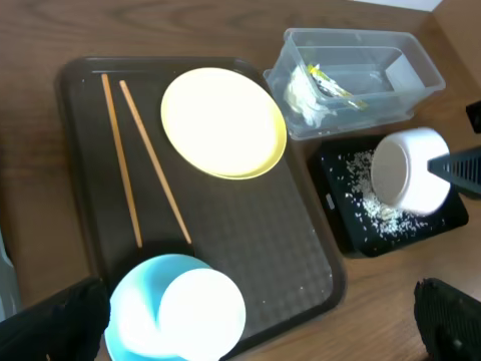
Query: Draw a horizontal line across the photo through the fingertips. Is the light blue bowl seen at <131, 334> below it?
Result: yes
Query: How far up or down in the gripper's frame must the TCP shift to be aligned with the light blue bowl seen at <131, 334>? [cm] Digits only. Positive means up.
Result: -20.9
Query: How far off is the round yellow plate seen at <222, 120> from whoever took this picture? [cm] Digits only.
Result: 47.9
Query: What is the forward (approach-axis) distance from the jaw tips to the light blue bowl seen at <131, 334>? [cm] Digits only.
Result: 15.3
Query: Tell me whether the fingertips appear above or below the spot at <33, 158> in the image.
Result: below
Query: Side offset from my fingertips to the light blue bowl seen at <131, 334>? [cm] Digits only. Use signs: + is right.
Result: -12.8
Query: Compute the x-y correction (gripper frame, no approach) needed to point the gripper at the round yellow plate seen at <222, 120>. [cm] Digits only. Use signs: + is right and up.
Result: -5.5, -5.9
